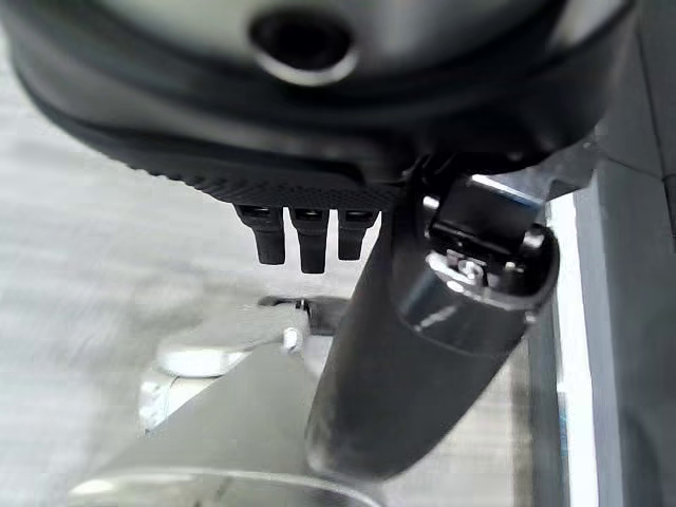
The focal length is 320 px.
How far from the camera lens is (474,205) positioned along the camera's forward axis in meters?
0.063

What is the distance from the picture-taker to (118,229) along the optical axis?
540 millimetres

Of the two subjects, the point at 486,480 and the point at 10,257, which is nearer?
the point at 10,257

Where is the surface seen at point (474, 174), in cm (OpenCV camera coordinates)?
(2.3, -1.7, 6.1)

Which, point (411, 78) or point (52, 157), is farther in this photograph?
point (52, 157)

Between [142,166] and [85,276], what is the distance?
596mm

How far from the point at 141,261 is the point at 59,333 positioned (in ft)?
0.506

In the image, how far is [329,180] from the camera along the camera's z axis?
0.232ft

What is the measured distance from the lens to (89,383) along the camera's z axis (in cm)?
49.1

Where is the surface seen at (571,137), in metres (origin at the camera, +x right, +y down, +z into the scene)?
(0.041, -0.024, 0.061)

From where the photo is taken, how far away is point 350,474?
0.098 m

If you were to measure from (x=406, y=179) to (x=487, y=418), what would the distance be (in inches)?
29.74

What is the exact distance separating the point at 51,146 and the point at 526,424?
1.052 meters

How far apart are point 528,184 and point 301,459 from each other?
0.144 metres

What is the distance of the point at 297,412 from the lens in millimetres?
144

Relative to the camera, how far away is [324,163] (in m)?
0.065

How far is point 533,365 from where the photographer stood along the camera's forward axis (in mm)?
689

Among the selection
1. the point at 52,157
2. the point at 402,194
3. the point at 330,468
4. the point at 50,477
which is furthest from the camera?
the point at 52,157

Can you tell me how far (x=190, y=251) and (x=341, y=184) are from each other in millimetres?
570

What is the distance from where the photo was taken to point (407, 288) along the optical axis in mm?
66

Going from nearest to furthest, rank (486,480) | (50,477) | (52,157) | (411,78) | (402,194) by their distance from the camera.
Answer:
1. (411,78)
2. (402,194)
3. (50,477)
4. (52,157)
5. (486,480)

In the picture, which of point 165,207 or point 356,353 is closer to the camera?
point 356,353

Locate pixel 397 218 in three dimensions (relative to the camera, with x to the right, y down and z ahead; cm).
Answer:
(1.0, -1.1, 7.3)
